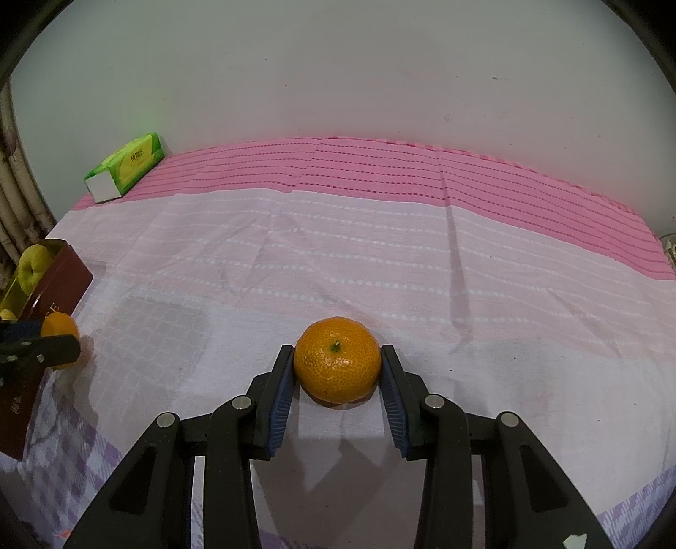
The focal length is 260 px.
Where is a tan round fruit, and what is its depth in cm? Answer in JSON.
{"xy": [336, 357], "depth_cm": 9.9}
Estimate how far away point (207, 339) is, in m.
0.135
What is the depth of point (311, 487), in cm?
8.6
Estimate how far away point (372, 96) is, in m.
0.262
